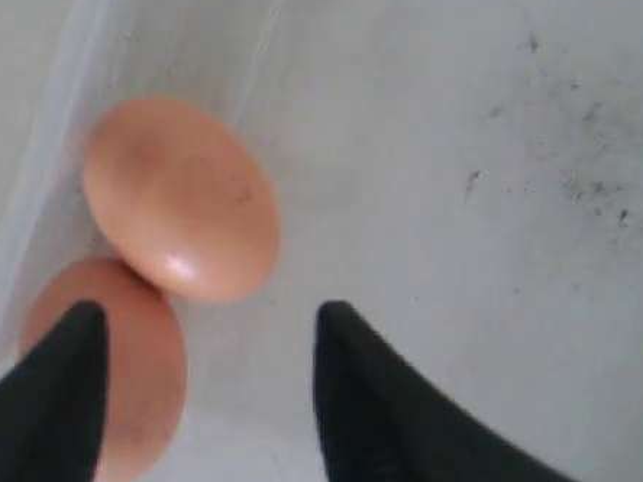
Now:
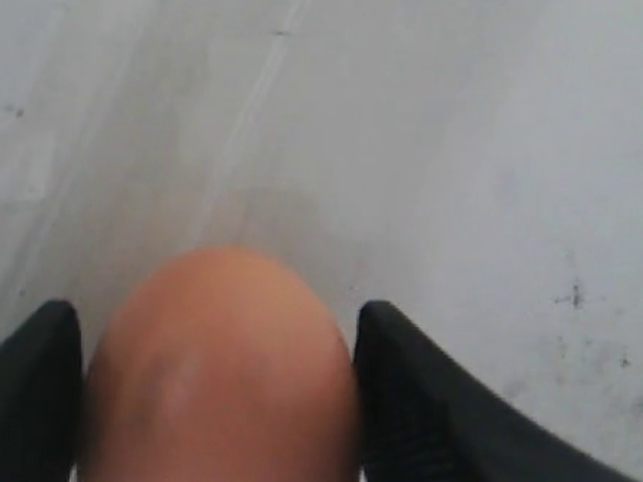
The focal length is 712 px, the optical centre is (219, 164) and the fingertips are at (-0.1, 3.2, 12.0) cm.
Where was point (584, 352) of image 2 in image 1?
[543, 81]
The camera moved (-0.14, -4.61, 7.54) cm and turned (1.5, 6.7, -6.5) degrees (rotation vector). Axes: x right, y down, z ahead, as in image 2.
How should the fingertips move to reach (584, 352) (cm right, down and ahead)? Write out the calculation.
Same point in image 1: (543, 81)
Lens distortion: small
With the camera's turn undone = (543, 81) rotated by (-1.5, -6.7, 6.5) degrees = (453, 134)
Parallax in y = 134 - 352 = -218 px
Pixels from centre = 134 - 164 = -30 px
Depth = (focal length * move down - pixels from centre * move ahead) / parallax = (712 * (-4.61) - (-30) * 7.54) / (-218) = (-3282.32 - (-226.2)) / (-218) = -3056.12 / (-218) = 14.0 cm
Right of the camera = (x - centre x) * depth / focal length = (584 - 219) * 14.0 / 712 = 7.2 cm
Down from the camera = (y - centre y) * depth / focal length = (352 - 164) * 14.0 / 712 = 3.7 cm
Offset = (right, down, depth) - fingertips = (7.2, 3.7, 14.0) - (-0.1, 3.2, 12.0) = (7.3, 0.5, 2.0) cm
Between the fingers? no
